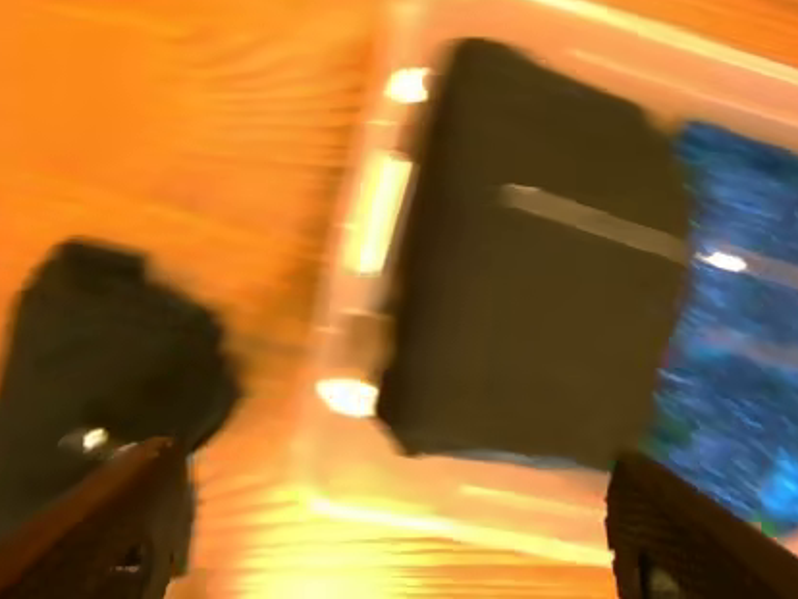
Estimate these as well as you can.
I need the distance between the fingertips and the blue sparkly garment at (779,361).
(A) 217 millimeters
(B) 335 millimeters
(B) 335 millimeters
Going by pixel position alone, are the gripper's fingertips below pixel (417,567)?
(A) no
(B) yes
(A) no
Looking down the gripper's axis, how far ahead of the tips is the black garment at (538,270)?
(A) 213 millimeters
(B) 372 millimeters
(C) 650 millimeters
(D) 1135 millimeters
(A) 213 millimeters
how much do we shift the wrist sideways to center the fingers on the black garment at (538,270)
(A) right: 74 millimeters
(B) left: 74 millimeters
(A) right: 74 millimeters
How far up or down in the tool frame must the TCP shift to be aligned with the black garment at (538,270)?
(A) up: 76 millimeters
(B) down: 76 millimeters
(B) down: 76 millimeters
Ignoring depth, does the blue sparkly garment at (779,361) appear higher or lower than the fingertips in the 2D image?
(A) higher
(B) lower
(A) higher
